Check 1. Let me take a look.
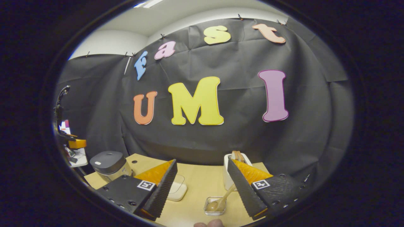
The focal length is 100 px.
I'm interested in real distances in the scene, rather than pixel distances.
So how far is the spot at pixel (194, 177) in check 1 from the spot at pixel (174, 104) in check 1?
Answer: approx. 0.566 m
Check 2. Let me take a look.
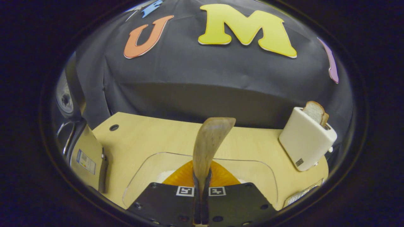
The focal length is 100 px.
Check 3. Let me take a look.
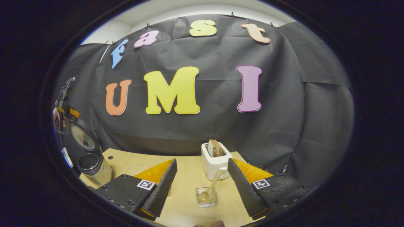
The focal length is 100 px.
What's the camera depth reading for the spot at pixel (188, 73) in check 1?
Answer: approx. 0.620 m
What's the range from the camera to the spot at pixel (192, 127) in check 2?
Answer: approx. 0.421 m
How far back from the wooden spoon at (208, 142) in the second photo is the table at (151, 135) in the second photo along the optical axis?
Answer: approx. 0.270 m
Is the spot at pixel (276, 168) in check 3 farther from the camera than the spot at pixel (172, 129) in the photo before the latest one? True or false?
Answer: true
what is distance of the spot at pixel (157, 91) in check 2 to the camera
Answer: approx. 0.452 m
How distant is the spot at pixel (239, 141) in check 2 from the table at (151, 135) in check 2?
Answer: approx. 0.324 m
